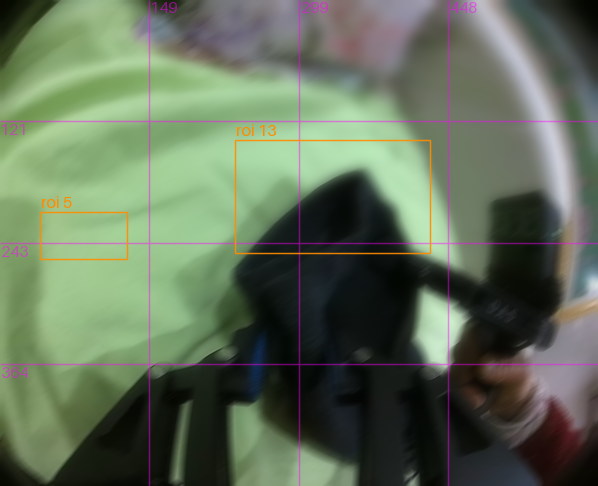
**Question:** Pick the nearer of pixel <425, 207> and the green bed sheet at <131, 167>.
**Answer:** the green bed sheet at <131, 167>

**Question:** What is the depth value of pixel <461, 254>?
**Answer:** about 446 mm

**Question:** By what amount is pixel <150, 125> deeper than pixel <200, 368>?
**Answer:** about 40 mm

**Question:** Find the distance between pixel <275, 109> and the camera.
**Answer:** about 176 mm

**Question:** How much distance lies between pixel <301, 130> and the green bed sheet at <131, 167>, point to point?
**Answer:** about 161 mm

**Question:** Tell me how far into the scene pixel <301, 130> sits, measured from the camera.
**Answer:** about 207 mm

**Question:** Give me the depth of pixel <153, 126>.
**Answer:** about 111 mm

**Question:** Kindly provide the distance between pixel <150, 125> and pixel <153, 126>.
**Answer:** about 3 mm

